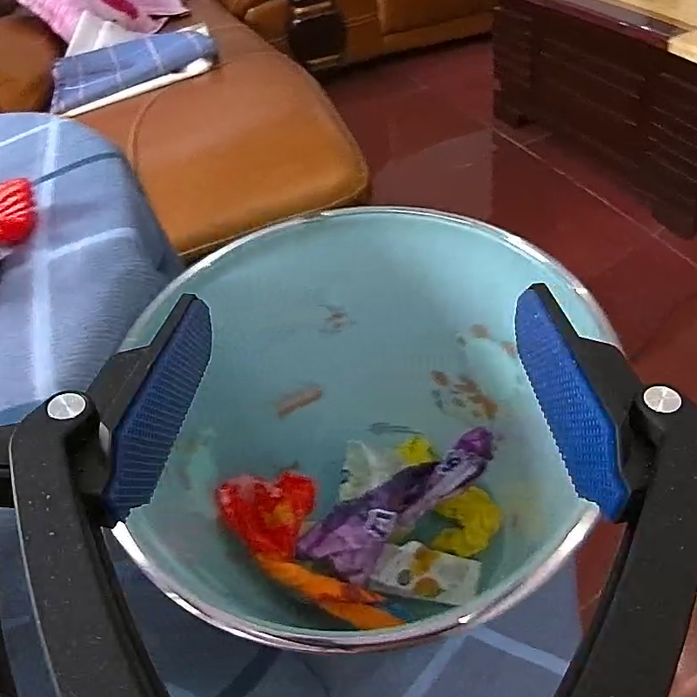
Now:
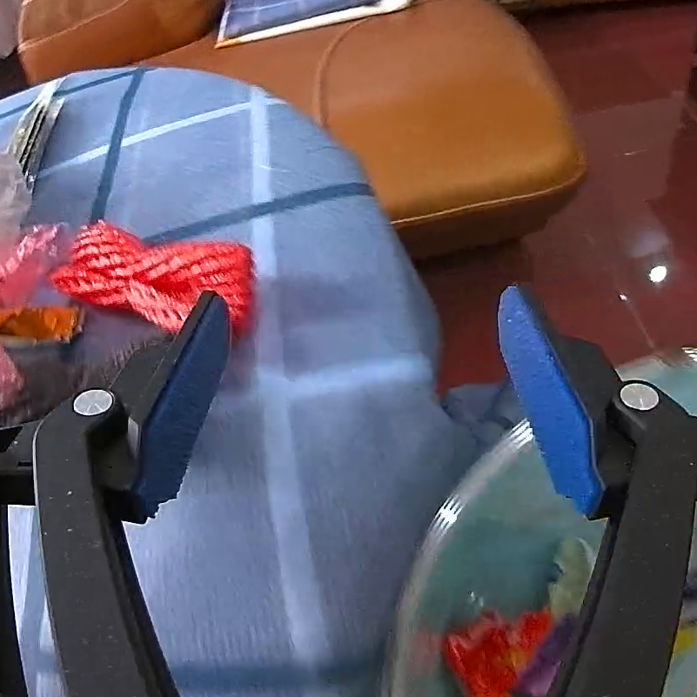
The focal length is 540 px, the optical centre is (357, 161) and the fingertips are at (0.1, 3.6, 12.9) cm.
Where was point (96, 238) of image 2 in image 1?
out of view
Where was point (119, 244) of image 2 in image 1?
out of view
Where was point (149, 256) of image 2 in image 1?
out of view
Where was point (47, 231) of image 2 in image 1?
out of view
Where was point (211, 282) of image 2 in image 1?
[6, 201]
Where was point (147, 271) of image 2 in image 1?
out of view
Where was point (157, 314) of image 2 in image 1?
out of view
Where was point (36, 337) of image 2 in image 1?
out of view
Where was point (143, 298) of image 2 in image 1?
out of view
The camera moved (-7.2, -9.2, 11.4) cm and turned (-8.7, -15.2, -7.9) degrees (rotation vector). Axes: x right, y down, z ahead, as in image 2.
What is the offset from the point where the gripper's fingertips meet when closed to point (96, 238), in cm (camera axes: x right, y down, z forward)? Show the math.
Same point in image 1: out of view, so can't triangulate
Depth ≈ 23.2 cm
Right of the camera ≈ -12.4 cm
Down from the camera ≈ 3.7 cm
Offset = (right, down, depth) − fingertips = (-12.4, 3.7, 23.2) − (0.1, 3.6, 12.9) = (-12.5, 0.1, 10.3) cm
If I closed now, would that point be between the fingertips? no
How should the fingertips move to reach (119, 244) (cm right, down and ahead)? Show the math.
Same point in image 1: out of view, so can't triangulate
Depth ≈ 22.8 cm
Right of the camera ≈ -10.9 cm
Down from the camera ≈ 3.8 cm
Offset = (right, down, depth) − fingertips = (-10.9, 3.8, 22.8) − (0.1, 3.6, 12.9) = (-11.0, 0.2, 9.9) cm
If I closed now, would that point be between the fingertips? no
